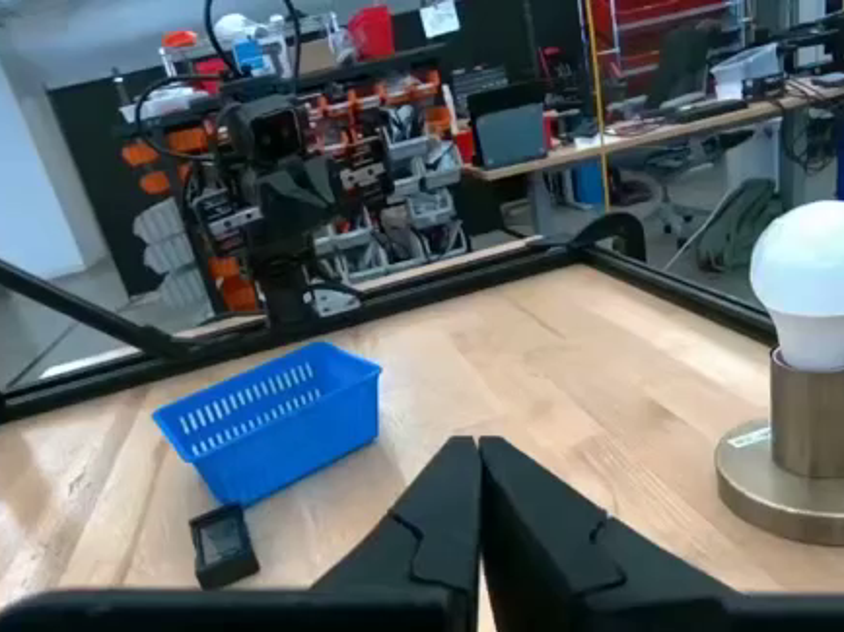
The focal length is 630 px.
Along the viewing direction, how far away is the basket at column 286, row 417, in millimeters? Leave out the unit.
429
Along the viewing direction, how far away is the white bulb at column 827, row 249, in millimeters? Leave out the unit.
270
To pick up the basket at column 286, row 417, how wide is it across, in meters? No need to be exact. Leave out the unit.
0.14
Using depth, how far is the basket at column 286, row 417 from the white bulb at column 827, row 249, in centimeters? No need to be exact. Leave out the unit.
32
